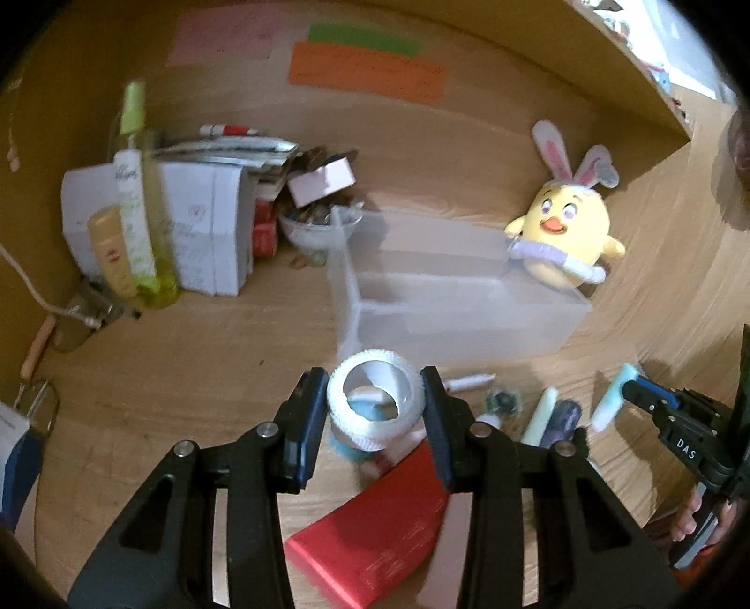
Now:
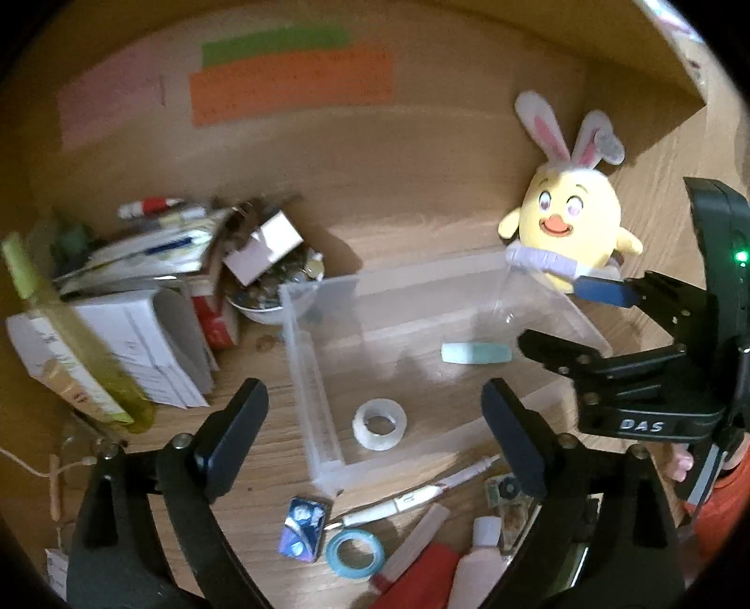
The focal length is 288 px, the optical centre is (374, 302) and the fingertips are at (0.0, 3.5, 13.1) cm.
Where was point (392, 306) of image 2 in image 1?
[410, 259]
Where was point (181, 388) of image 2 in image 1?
[221, 268]
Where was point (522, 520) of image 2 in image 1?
[520, 422]
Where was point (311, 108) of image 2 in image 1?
[380, 95]
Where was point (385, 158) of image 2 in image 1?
[426, 148]
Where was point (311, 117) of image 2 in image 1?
[378, 101]
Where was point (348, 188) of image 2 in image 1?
[393, 163]
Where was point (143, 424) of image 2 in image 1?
[164, 301]
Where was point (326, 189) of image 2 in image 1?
[376, 160]
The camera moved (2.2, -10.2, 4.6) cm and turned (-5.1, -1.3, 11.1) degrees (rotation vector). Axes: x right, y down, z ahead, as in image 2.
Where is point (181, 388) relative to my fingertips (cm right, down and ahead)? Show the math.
In image 1: (221, 268)
Lens distortion: too large to triangulate
Estimated depth: about 20.1 cm
Right of the camera: about -16.8 cm
Down from the camera: about 7.4 cm
Offset = (right, down, depth) - fingertips = (-16.8, 7.4, 20.1) - (0.0, 3.5, 13.1) = (-16.8, 3.9, 7.0) cm
Between the fingers? no
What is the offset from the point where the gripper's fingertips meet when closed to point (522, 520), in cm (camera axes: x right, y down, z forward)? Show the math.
In image 1: (520, 422)
Lens distortion: too large to triangulate
Estimated depth: about 15.5 cm
Right of the camera: about 11.6 cm
Down from the camera: about 17.1 cm
Offset = (right, down, depth) - fingertips = (11.6, 17.1, 15.5) - (0.0, 3.5, 13.1) = (11.6, 13.6, 2.4) cm
Between the fingers? no
